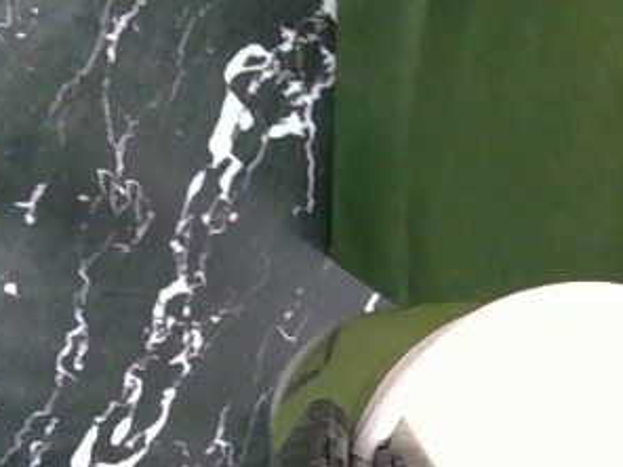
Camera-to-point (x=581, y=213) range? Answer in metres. From where the picture was taken, point (x=581, y=213) is about 0.305 m away.
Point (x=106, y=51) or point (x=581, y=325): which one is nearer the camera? Comparing point (x=106, y=51) with point (x=581, y=325), the nearer to the camera is point (x=581, y=325).
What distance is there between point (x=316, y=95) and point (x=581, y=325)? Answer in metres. In the real scene, point (x=316, y=95) and point (x=581, y=325) are separated by 0.272 m, point to point.
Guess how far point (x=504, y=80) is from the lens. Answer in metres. From the lens, point (x=504, y=80) is about 0.314 m away.
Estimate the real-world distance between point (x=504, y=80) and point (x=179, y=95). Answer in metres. Straight-line distance, point (x=504, y=80) to point (x=179, y=95): 0.122 m.
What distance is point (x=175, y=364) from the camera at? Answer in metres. The distance from the camera to point (x=175, y=364) is 0.417 m.
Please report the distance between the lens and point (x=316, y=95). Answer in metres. The z-distance from the camera to point (x=316, y=95) is 0.399 m.
